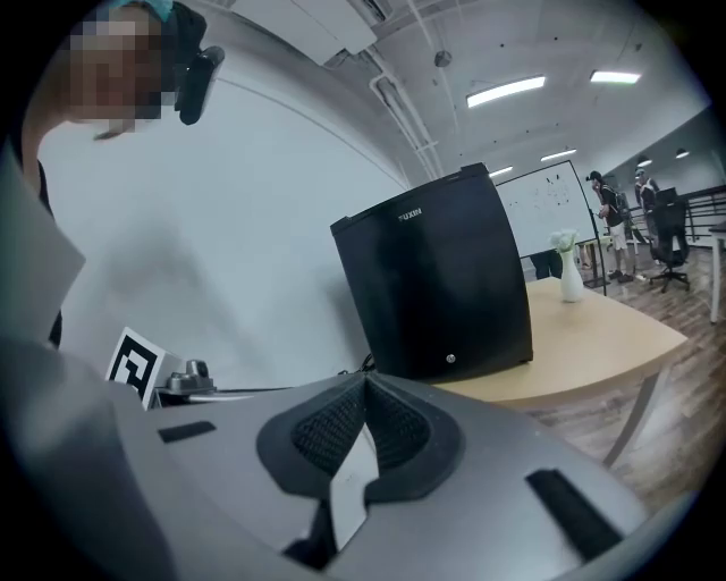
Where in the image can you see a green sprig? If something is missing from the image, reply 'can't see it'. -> can't see it
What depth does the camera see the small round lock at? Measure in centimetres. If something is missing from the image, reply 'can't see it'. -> 38.0
